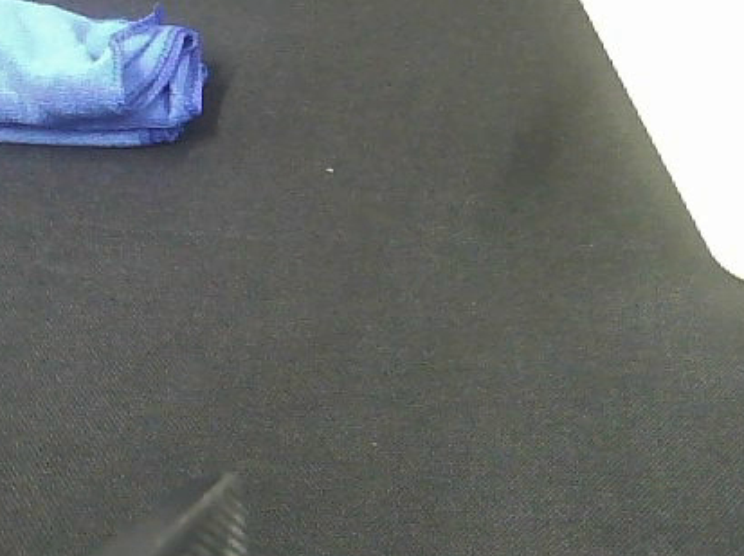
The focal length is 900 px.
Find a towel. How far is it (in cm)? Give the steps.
Position in the image: (24, 71)
Edge pixels: (64, 144), (69, 13)
Size in the image = sqrt((69 - 64)**2 + (144 - 13)**2) = 131 px
Physical size ~ 6.8 cm
Depth = focal length * physical size / size in the image = 900 * 6.8 / 131 = 46.7 cm
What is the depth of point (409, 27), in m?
0.552
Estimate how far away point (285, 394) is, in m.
0.394
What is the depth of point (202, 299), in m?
0.425
